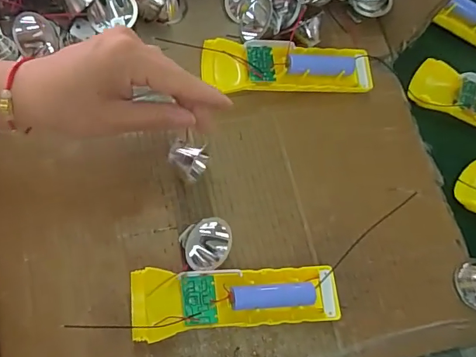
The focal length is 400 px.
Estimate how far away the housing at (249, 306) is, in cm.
31.2
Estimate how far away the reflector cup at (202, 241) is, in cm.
32.3
